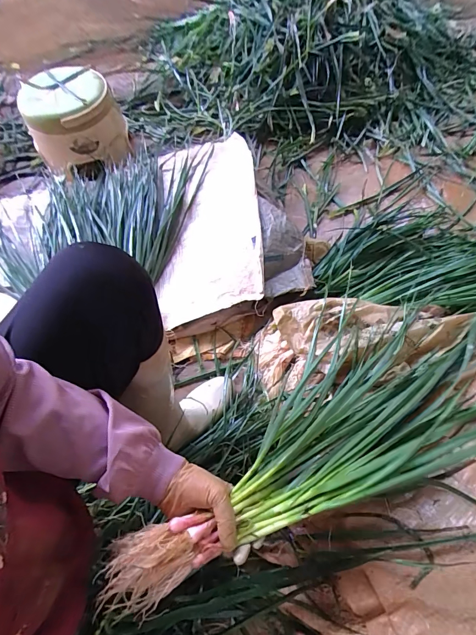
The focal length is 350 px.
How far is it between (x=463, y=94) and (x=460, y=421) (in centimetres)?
142.0

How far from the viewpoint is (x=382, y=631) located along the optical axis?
38.3 cm

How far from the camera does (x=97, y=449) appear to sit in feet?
1.195

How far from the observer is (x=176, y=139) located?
4.108ft

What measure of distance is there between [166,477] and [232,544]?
0.339 ft

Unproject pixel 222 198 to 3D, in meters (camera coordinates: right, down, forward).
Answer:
(-0.032, -0.295, 0.949)

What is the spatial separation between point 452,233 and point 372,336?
1.861 ft

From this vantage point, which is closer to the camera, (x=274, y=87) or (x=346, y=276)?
(x=346, y=276)

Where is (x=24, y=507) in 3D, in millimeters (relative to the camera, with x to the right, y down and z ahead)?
(-201, 183, 327)

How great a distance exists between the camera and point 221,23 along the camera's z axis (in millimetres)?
1354

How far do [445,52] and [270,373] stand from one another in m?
1.573

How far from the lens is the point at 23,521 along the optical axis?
0.314 meters

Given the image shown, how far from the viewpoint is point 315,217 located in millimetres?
1058

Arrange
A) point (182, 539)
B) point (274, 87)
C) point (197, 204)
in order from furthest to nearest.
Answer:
point (274, 87) → point (197, 204) → point (182, 539)

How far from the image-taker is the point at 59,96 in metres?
1.108

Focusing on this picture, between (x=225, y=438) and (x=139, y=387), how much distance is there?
0.224 metres

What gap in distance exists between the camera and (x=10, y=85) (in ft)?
4.745

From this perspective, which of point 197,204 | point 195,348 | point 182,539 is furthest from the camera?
point 197,204

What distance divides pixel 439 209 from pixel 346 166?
1.062 ft

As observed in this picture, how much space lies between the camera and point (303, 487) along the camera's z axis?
40.4cm

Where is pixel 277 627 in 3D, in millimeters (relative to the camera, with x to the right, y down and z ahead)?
(67, 535, 524)

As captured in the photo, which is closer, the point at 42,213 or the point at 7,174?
the point at 42,213

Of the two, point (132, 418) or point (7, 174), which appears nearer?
point (132, 418)
